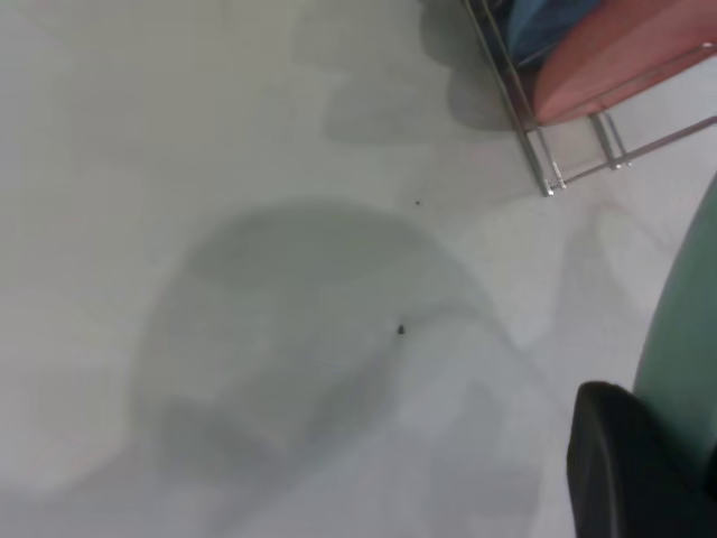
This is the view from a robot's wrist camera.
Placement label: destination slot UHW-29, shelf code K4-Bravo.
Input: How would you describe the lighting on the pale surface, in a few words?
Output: Dim, with soft overlapping shadows
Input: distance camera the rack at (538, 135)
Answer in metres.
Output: 0.408
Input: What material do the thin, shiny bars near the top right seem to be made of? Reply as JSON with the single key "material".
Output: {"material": "metal"}
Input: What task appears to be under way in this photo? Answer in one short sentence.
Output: A gripper seems to be putting a plate into a dish rack, or taking one out.
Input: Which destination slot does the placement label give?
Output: UHW-29
